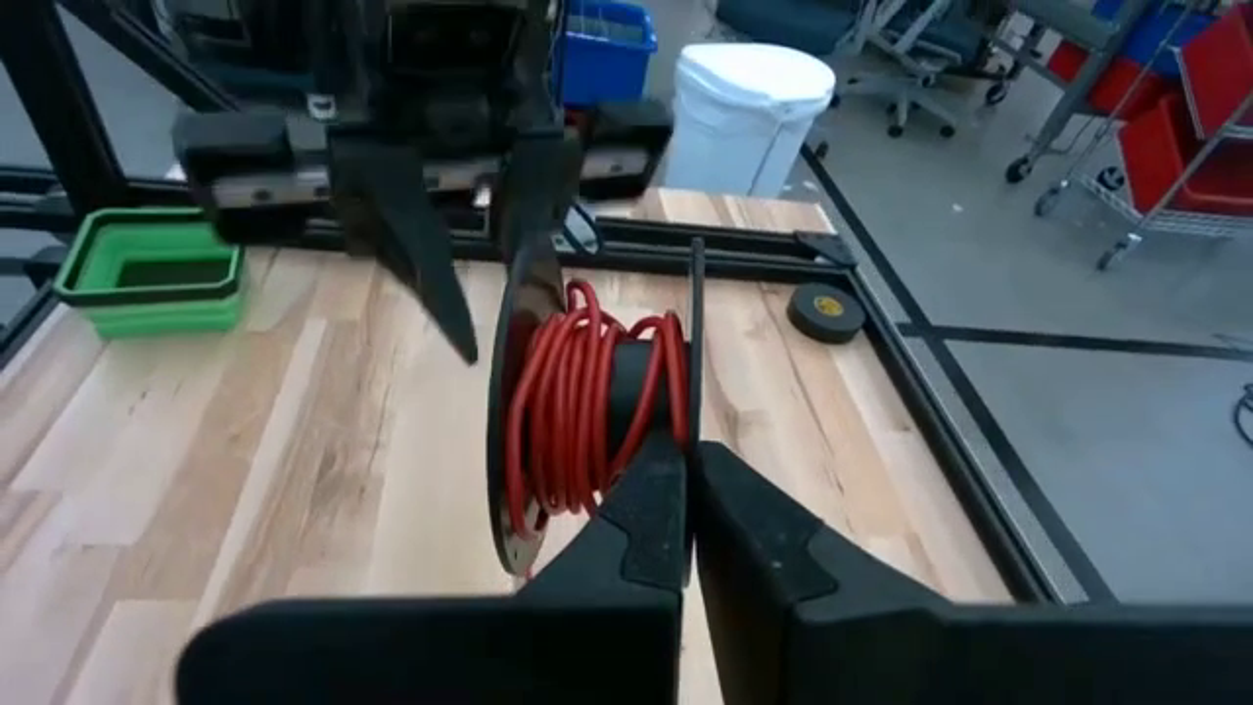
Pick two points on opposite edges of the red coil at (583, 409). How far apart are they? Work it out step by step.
True size ~ 3.3 cm
Edges: (510, 409), (686, 409)
Size in the image = 686 - 510 = 176 px
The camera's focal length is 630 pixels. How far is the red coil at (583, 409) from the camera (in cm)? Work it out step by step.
Distance from the camera = focal length * true size / size in the image = 630 * 3.3 / 176 = 11.8 cm
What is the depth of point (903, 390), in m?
0.600
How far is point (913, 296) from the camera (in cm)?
219.1
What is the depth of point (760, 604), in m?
0.067
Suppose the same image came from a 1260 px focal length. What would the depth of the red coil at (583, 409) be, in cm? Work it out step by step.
Distance from the camera = focal length * true size / size in the image = 1260 * 3.3 / 176 = 23.6 cm
